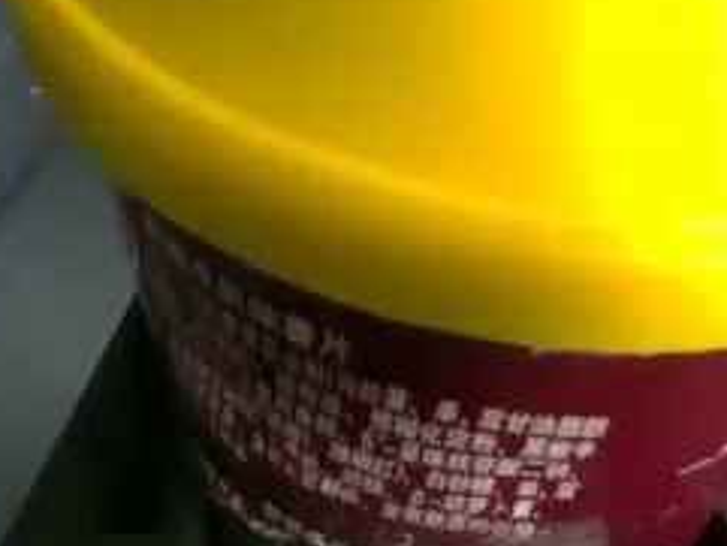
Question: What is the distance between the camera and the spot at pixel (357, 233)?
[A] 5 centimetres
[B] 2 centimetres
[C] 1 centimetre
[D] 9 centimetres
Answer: [A] 5 centimetres

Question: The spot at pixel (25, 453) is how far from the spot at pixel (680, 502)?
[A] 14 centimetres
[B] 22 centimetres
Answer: [B] 22 centimetres

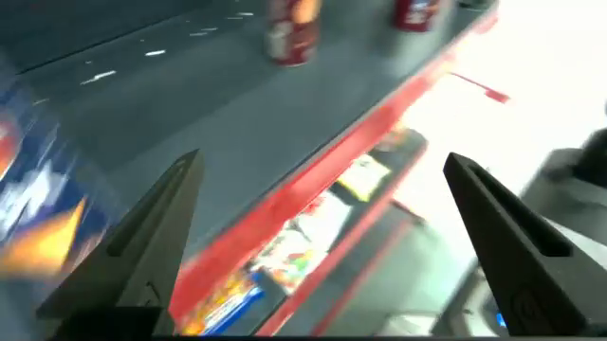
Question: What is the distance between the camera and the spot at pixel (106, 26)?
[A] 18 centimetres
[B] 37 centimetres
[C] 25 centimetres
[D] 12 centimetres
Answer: [B] 37 centimetres

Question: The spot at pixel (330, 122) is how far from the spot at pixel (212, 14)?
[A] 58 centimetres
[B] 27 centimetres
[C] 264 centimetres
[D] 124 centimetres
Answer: [B] 27 centimetres

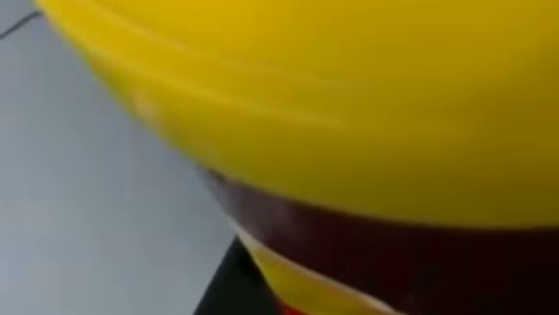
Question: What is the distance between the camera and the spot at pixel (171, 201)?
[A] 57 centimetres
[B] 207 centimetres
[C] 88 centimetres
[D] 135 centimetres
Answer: [D] 135 centimetres

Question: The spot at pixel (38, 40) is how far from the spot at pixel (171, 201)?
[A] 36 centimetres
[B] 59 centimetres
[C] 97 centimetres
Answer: [B] 59 centimetres

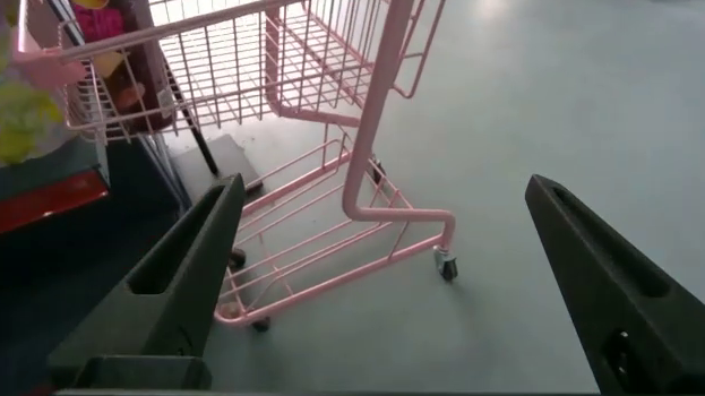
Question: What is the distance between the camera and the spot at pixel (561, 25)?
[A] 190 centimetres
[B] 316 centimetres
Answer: [A] 190 centimetres

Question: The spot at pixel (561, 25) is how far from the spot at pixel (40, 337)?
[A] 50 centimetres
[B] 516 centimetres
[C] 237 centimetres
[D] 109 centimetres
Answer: [C] 237 centimetres

